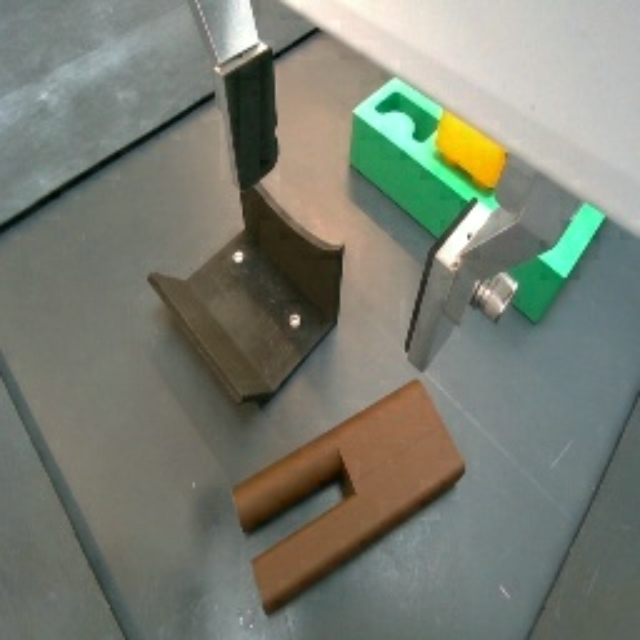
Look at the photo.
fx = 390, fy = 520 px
Range to the surface at (386, 416)? Reply in plain English. From the lens, the surface at (386, 416) is about 0.282 m away.
Looking at this photo, what's the depth of the fixture at (251, 306)? Reply in plain English. The camera is separated from the fixture at (251, 306) by 0.343 m.
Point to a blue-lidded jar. I can't see the blue-lidded jar here.
Estimate depth: the surface at (83, 341). Reply in plain English. The scene depth at the surface at (83, 341) is 0.335 m.
